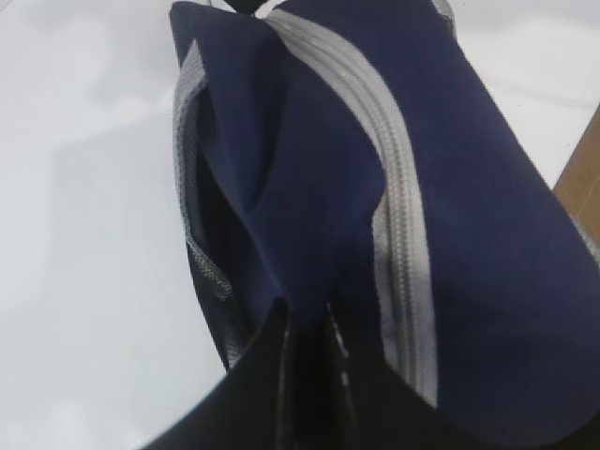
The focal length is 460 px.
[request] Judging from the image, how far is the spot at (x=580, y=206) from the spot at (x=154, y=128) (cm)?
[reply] Just about 102.1 cm.
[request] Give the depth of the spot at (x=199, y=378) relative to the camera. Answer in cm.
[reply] I'd say 36.0 cm.
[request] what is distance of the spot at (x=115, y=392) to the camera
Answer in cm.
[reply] Its depth is about 36.3 cm.
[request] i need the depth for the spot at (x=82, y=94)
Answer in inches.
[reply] The camera is 18.1 in from the spot at (x=82, y=94).
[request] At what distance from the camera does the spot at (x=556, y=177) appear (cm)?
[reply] Roughly 38.2 cm.
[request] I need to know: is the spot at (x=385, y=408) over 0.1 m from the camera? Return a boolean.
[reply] False
